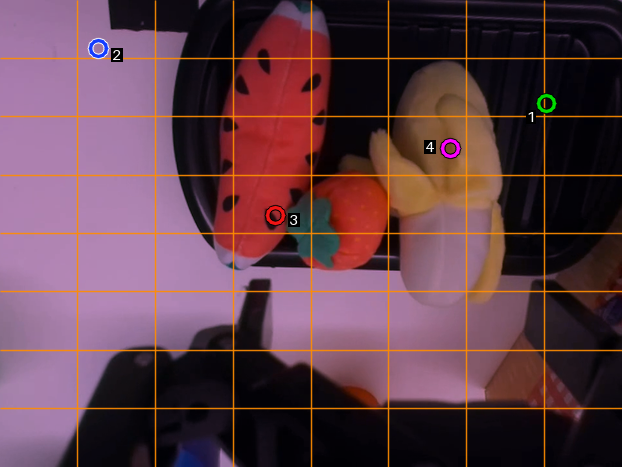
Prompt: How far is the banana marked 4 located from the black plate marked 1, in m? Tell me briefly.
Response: roughly 0.099 m

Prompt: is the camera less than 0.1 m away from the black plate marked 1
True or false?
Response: false

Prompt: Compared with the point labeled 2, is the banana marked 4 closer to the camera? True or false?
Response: true

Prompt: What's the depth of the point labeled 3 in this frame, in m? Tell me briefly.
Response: Around 0.246 m.

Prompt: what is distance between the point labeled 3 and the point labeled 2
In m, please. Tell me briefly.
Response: roughly 0.146 m

